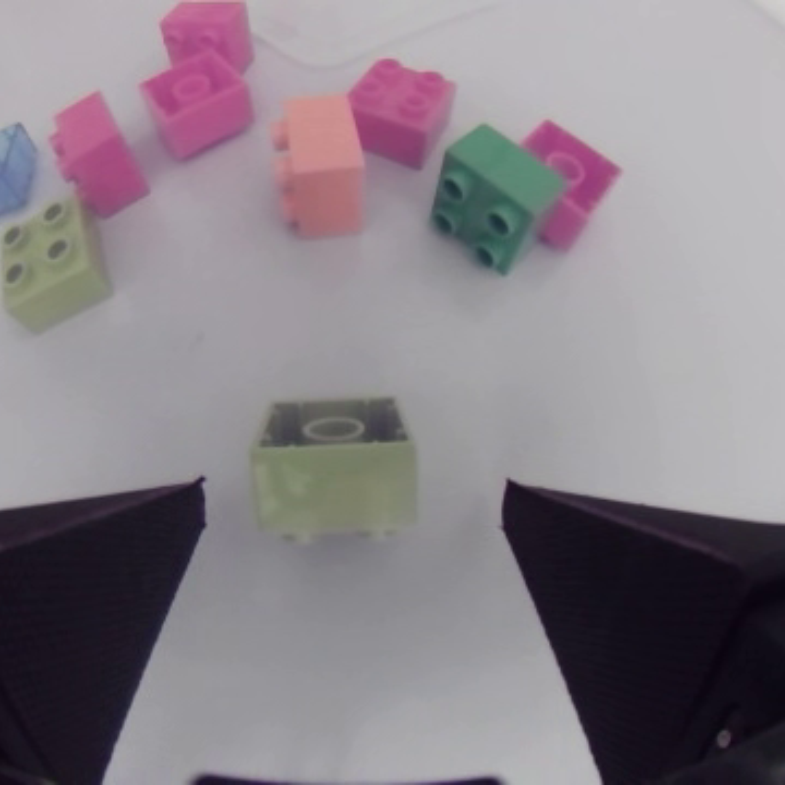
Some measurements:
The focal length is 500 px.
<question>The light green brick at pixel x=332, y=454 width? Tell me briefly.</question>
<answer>Around 3.0 cm across.</answer>
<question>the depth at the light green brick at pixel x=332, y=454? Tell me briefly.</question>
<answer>9.0 cm, roughly.</answer>
